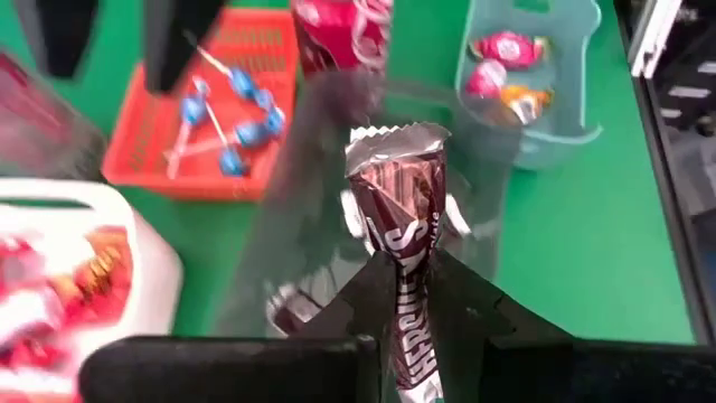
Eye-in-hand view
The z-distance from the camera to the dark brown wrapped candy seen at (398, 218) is 0.097 m.
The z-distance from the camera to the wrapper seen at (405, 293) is 0.100 m.
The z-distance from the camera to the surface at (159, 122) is 0.274 m.
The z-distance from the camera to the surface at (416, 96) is 0.236 m.
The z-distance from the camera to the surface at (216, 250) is 0.266 m.
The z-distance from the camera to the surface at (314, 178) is 0.279 m.
